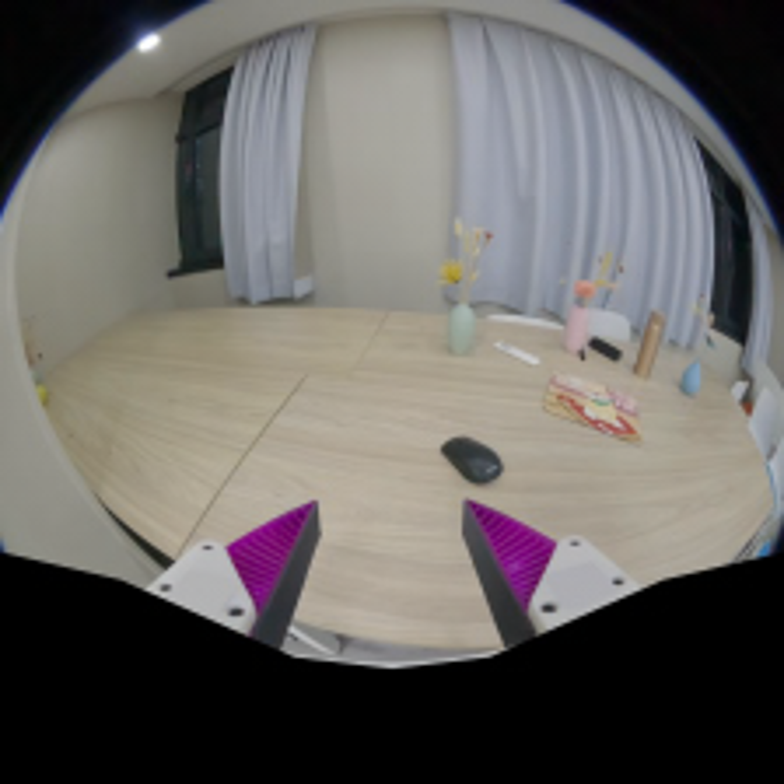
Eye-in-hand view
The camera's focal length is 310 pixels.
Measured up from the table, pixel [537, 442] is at 0.0 centimeters.
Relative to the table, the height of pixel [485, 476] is 2.1 centimeters.
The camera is 35.2 centimeters above the table.
